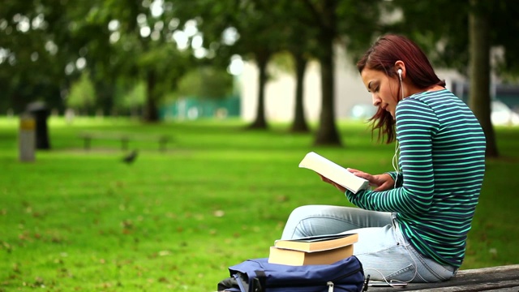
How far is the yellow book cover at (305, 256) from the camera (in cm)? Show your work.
Opposite edges: (268, 256), (352, 254)
Actual size: about 36.0 cm
Size in pixels = sqrt((352 - 268)^2 + (256 - 254)^2) = 84 px
Focal length: about 800 px
Depth = focal length * actual size / size in pixels = 800 * 36.0 / 84 = 342.9 cm
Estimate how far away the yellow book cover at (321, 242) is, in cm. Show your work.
Opposite edges: (273, 246), (358, 238)
Actual size: about 36.7 cm
Size in pixels = sqrt((358 - 273)^2 + (246 - 238)^2) = 85 px
Depth = focal length * actual size / size in pixels = 800 * 36.7 / 85 = 345.4 cm
